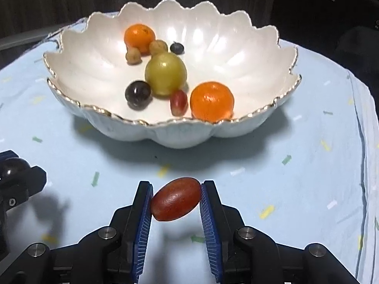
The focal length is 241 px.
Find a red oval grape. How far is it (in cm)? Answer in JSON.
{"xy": [175, 199], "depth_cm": 11.3}
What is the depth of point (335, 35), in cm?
40.8
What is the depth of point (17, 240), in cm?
14.9
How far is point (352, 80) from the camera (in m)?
0.30
